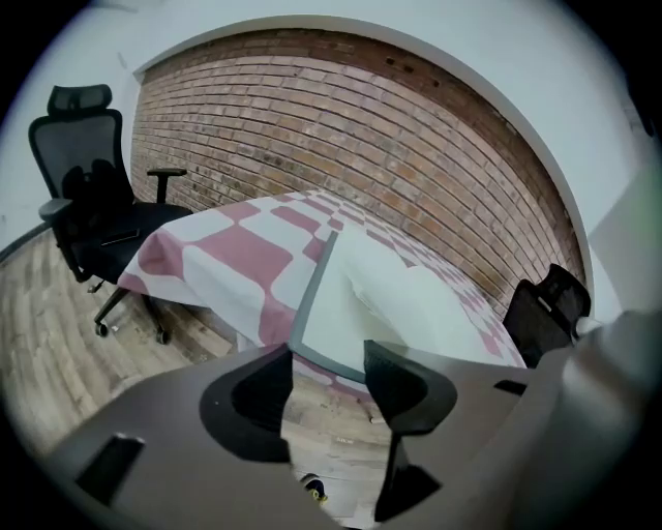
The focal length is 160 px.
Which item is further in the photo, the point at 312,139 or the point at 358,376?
the point at 312,139

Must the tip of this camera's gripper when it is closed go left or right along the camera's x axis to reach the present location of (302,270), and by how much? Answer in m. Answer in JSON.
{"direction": "left", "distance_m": 0.035}

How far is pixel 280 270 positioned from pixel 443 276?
44.1cm

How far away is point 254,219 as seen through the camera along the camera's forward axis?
7.63 inches

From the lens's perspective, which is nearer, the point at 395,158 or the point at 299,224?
the point at 299,224

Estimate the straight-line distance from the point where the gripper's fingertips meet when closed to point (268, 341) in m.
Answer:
0.061

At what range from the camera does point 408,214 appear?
0.584 m

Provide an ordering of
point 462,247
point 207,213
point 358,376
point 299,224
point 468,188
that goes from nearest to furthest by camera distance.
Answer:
1. point 358,376
2. point 207,213
3. point 299,224
4. point 468,188
5. point 462,247

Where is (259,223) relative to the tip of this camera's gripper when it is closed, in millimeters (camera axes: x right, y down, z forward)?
(-101, -111, 82)

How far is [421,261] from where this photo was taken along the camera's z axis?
0.394 metres

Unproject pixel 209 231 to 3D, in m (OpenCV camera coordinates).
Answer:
(-0.125, -0.037, 0.137)

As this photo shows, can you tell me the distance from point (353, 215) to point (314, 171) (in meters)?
0.307

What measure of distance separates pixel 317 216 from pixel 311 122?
1.689 ft

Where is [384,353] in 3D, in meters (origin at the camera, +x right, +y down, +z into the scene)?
(0.030, 0.048, 0.077)

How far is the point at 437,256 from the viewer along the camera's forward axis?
0.595 meters

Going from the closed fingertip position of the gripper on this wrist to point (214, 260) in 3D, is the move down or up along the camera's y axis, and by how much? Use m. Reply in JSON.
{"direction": "up", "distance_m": 0.059}

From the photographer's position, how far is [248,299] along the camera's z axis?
109 mm

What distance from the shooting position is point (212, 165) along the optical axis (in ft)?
2.138

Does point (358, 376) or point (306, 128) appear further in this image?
point (306, 128)

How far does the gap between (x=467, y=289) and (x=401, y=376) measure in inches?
22.16

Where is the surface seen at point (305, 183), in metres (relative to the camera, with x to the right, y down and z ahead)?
(-0.102, -0.355, 0.619)

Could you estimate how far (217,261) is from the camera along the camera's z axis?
116 mm

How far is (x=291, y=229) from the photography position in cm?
21.5

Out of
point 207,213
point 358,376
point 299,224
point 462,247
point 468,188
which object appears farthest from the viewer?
point 462,247

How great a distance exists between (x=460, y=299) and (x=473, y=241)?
17.93 inches

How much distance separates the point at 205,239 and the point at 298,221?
14.9 centimetres

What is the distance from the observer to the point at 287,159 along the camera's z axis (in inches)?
23.02
